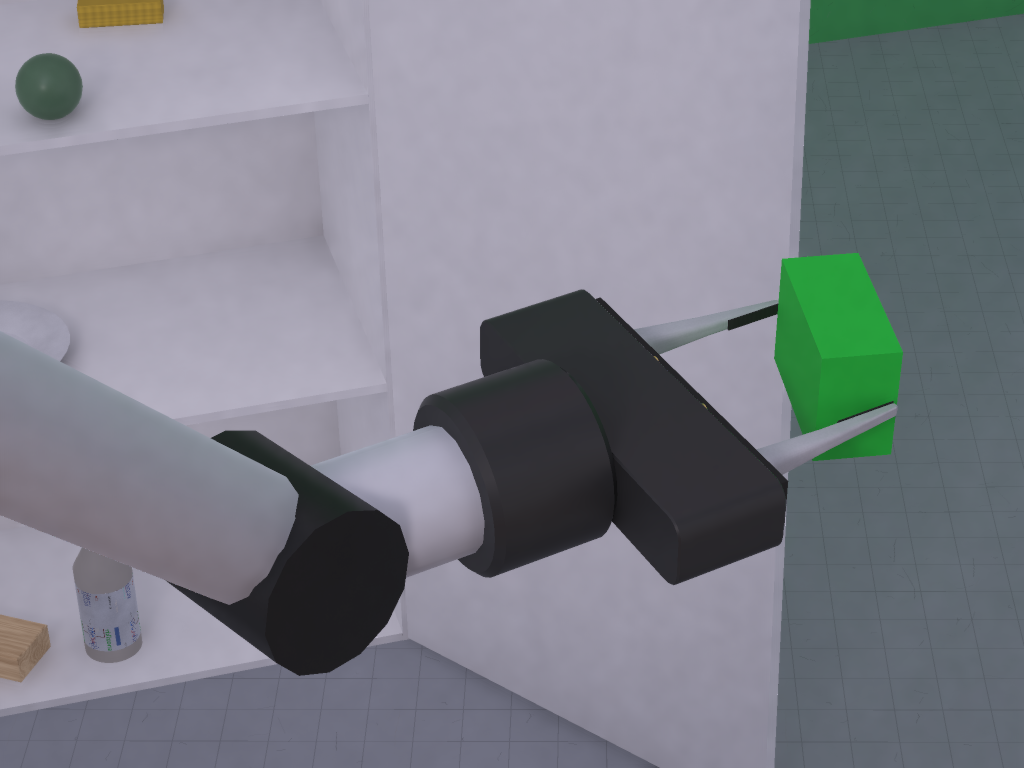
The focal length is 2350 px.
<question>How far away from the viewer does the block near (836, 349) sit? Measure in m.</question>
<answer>0.88</answer>
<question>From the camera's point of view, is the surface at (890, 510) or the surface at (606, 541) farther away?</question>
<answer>surface at (890, 510)</answer>
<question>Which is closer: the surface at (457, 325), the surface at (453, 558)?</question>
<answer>surface at (453, 558)</answer>
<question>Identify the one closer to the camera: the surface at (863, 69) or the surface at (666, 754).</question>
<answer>surface at (666, 754)</answer>
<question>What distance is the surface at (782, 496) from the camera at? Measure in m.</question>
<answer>0.83</answer>
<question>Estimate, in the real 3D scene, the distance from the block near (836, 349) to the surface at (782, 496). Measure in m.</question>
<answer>0.08</answer>
